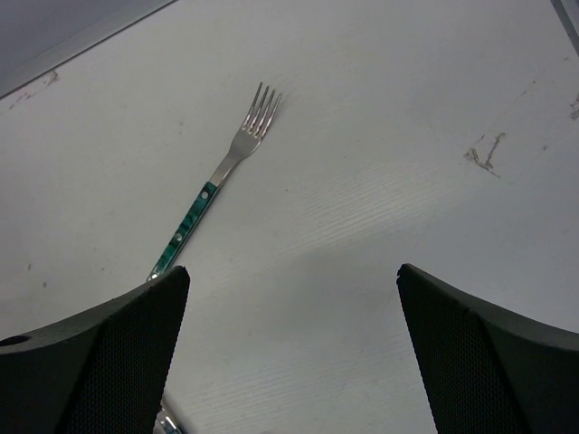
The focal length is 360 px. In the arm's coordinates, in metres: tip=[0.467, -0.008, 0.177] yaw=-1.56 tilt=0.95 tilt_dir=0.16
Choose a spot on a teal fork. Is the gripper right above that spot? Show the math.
Teal fork: at (204, 202)
Spot straight below the gripper: (335, 253)
Offset right in the image ≈ -0.118 m
Offset up in the image ≈ 0.046 m
Image right, in the arm's axes = (cos(yaw), sin(yaw)) = (cos(-1.56), sin(-1.56)) = (0.011, -1.000)
Image up, in the arm's axes = (-sin(yaw), cos(yaw)) = (1.000, 0.011)
Move = offset right × image right + offset up × image up = -0.118 × (0.011, -1.000) + 0.046 × (1.000, 0.011) = (0.045, 0.119) m
Goal = tip + move = (0.467, -0.008) + (0.045, 0.119) = (0.512, 0.111) m
Length of the move = √(0.045² + 0.119²) = 0.127 m
Lined up (within 0.02 m)? 0.127 ≥ 0.02, so no
